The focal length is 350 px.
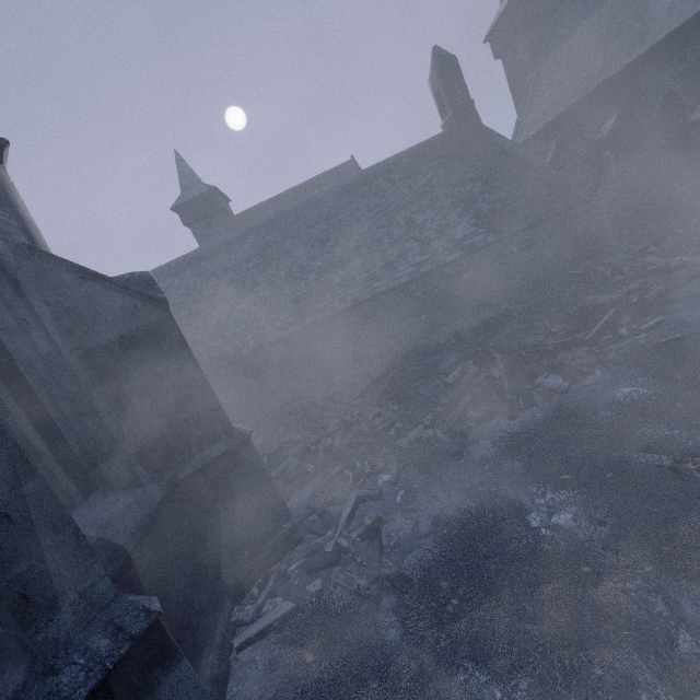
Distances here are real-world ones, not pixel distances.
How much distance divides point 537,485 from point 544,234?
518 inches

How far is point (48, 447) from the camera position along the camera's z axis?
13.9 feet

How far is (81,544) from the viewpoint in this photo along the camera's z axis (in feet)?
8.50

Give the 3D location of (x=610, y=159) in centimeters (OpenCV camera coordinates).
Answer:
(1224, -896, 1642)

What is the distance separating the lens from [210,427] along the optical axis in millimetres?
5758

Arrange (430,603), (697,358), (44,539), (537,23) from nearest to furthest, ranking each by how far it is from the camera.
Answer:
(44,539), (430,603), (697,358), (537,23)

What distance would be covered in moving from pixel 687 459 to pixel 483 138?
19355mm

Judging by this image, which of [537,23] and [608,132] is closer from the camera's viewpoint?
[608,132]

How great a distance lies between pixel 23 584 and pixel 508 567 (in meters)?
4.49

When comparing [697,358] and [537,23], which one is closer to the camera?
[697,358]

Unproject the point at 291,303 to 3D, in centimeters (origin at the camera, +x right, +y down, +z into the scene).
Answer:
(-265, -211, 1588)

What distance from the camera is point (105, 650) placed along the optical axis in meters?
2.42

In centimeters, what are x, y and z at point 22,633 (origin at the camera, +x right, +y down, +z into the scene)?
(-215, 186, 229)

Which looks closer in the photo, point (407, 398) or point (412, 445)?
point (412, 445)

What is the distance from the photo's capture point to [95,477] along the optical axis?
4.59m

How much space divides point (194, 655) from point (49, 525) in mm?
3088

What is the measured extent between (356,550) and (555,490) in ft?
10.0

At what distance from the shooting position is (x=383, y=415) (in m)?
9.20

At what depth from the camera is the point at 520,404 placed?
7516mm

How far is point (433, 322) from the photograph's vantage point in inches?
603

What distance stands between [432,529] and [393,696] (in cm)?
219

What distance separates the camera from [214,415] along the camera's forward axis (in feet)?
19.0

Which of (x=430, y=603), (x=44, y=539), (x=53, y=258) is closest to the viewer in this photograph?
(x=44, y=539)
